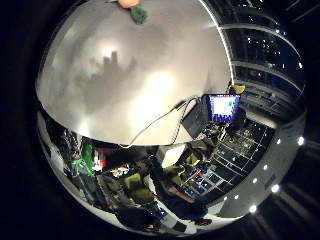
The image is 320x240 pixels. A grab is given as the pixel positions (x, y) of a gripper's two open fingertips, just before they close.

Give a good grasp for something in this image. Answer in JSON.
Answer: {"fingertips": [[175, 113], [176, 102]]}

